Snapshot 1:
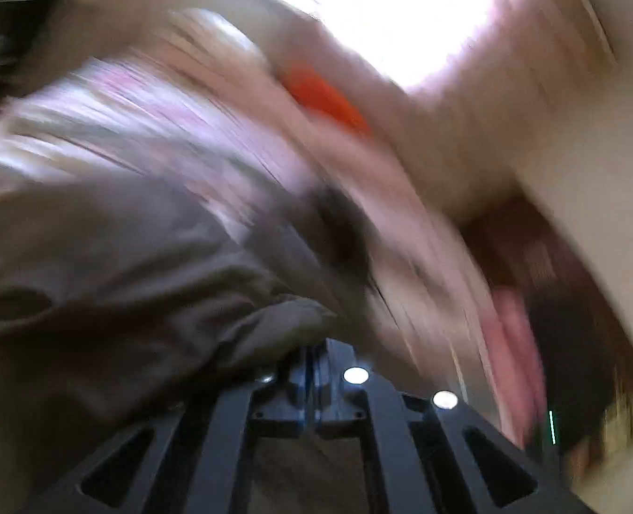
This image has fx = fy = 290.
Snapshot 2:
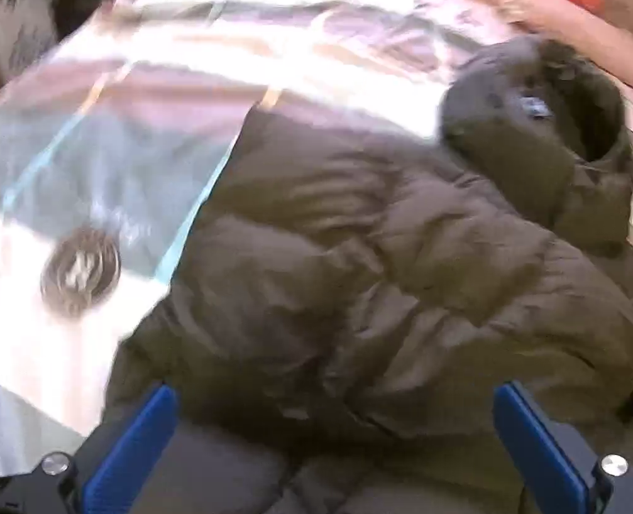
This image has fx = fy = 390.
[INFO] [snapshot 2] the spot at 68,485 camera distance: 59 millimetres.
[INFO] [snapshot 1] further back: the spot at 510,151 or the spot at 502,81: The spot at 510,151.
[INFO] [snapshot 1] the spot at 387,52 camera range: 1176 millimetres.
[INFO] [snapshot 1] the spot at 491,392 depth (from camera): 693 millimetres.
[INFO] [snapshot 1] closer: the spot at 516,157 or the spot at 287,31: The spot at 287,31.
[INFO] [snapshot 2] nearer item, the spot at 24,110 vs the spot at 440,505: The spot at 440,505.
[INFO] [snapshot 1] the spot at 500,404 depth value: 682 millimetres.
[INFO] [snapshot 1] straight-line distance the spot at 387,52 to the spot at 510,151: 1091 millimetres.
